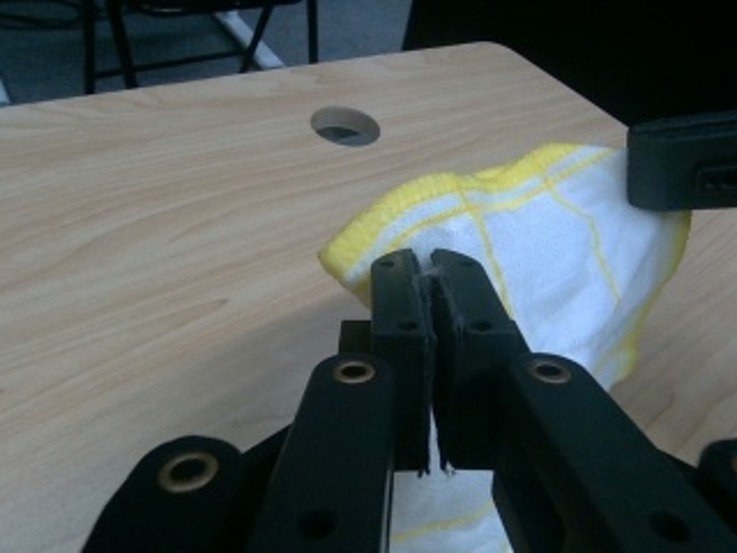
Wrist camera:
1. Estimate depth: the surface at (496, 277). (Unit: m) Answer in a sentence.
The camera sees the surface at (496, 277) at a depth of 0.117 metres.
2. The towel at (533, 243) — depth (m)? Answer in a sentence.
The distance from the camera to the towel at (533, 243) is 0.131 metres.
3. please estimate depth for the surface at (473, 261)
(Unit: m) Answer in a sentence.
From the viewpoint of this photo, the surface at (473, 261) is 0.098 metres away.
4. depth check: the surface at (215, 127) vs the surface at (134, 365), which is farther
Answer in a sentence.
From the camera's viewpoint, the farther of the surface at (215, 127) and the surface at (134, 365) is the surface at (215, 127).
